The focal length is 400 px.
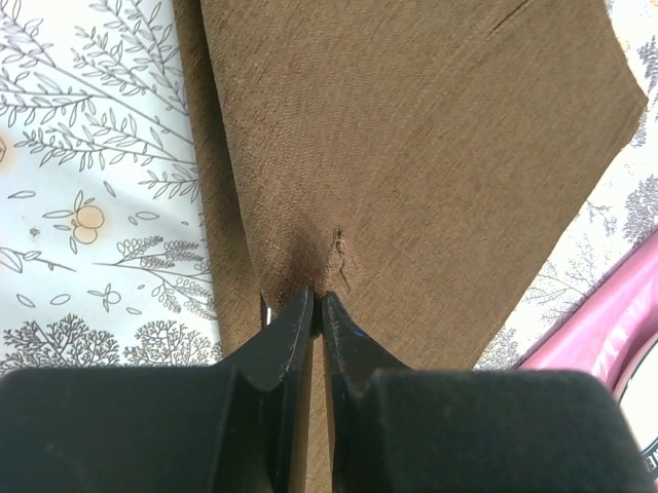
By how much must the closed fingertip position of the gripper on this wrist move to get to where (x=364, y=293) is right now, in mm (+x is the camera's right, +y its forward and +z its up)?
(26, 83, -7)

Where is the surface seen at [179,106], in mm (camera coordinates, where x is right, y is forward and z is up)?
(-60, 171, 61)

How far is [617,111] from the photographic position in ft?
0.956

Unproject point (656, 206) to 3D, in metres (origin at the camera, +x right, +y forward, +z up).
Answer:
(0.296, 0.351, 0.038)

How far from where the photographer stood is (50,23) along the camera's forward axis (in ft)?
0.478

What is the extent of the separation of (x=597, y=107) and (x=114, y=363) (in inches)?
13.50

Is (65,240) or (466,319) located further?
(466,319)

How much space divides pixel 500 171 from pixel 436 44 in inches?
3.55

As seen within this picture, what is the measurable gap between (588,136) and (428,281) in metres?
0.163

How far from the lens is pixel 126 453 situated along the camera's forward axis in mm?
29

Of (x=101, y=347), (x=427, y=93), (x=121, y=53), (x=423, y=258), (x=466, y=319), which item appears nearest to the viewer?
(x=121, y=53)

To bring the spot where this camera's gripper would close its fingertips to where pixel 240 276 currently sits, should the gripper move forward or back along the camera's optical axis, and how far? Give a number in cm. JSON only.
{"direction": "forward", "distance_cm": 4.8}

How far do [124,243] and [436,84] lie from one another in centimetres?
17.9

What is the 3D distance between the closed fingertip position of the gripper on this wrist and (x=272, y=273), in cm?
2.7

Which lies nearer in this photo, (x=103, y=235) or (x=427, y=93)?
(x=103, y=235)

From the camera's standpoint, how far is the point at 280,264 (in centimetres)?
16.9

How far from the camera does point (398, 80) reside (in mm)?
210

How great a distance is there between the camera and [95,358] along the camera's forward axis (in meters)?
0.180

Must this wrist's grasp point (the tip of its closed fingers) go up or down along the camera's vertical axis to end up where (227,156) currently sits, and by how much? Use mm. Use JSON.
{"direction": "up", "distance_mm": 60}

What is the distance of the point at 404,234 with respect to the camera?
236 mm

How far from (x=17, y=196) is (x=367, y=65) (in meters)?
0.164

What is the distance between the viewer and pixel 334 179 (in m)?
0.205

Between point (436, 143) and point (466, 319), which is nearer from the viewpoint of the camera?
point (436, 143)

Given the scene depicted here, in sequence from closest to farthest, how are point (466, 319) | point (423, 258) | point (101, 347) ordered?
1. point (101, 347)
2. point (423, 258)
3. point (466, 319)

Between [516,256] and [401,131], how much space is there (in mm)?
132

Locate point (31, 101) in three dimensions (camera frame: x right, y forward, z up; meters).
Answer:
(-0.108, 0.149, 0.056)

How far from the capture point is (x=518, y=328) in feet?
1.009
